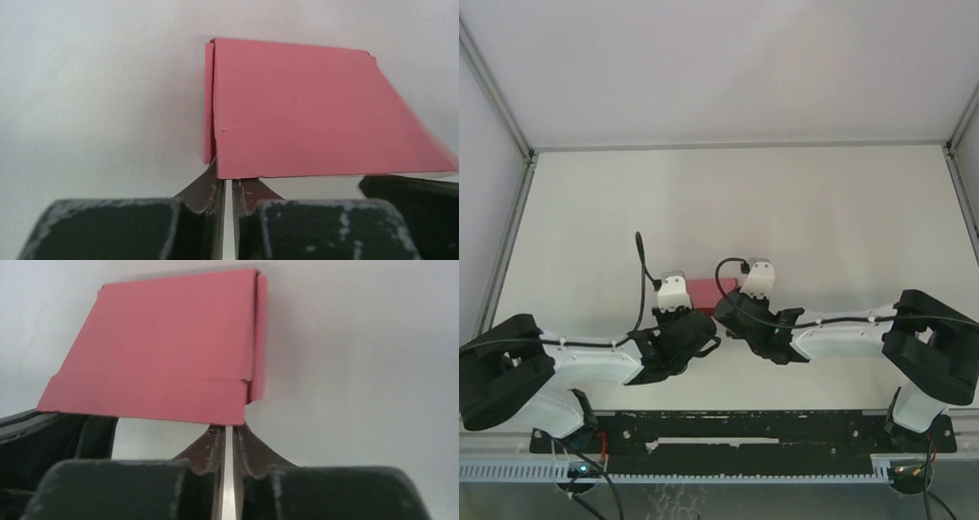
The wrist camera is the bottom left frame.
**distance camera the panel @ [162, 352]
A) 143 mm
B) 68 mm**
A

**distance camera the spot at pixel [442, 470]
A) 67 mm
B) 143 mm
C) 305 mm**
B

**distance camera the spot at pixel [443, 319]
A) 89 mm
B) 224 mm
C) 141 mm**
C

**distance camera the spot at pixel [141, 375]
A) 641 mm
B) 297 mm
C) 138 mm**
C

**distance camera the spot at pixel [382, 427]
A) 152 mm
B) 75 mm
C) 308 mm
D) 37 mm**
A

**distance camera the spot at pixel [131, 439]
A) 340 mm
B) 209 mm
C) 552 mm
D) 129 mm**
B

